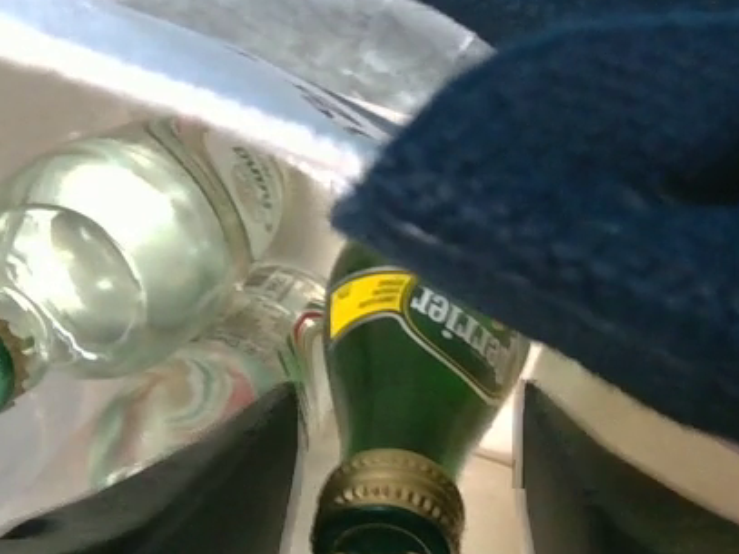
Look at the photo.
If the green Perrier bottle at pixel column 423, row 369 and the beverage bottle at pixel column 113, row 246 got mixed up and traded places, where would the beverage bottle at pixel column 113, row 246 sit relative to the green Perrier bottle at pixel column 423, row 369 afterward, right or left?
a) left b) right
b
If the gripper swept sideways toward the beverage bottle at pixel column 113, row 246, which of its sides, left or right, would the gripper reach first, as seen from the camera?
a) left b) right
b
